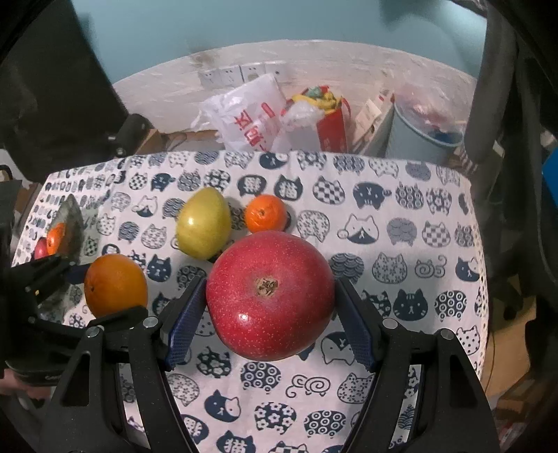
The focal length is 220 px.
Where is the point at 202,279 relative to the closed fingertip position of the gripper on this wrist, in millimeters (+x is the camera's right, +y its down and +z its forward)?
(-38, -7, -19)

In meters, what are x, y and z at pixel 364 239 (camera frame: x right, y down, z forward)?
(0.110, 0.016, 0.233)

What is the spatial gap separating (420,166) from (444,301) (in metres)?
0.180

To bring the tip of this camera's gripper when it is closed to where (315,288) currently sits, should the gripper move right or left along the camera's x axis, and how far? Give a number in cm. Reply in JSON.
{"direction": "right", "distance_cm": 1.9}

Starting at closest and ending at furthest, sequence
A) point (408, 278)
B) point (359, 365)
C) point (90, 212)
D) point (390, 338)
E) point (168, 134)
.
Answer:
1. point (390, 338)
2. point (359, 365)
3. point (408, 278)
4. point (90, 212)
5. point (168, 134)

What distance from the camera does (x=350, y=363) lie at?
174 millimetres

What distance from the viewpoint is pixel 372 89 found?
0.549 m

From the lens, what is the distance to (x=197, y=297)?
99mm

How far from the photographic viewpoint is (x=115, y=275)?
13.7 centimetres

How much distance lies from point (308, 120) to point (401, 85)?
12.21 inches

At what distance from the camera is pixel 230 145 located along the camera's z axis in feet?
2.236

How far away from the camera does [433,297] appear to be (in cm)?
17.7

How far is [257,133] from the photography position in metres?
0.655

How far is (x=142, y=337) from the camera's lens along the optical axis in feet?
0.205

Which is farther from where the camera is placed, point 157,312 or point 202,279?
point 157,312

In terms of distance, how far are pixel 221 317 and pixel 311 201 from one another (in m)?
0.192

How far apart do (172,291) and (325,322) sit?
20.7 cm

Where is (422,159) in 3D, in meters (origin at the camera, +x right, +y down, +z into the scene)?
(0.434, -0.189, 0.475)

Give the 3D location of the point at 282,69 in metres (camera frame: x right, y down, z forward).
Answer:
(0.043, -0.524, 0.583)

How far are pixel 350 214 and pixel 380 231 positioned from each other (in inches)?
1.67

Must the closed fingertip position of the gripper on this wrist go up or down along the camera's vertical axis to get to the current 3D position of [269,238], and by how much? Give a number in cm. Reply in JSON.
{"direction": "up", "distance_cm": 3.0}

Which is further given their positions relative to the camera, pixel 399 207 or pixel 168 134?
pixel 168 134

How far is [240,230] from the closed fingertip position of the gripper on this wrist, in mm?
144

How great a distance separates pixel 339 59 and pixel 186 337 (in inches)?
29.63

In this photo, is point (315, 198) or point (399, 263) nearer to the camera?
point (399, 263)

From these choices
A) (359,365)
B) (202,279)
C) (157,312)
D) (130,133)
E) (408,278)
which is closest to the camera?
(202,279)

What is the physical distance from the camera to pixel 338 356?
0.181 m
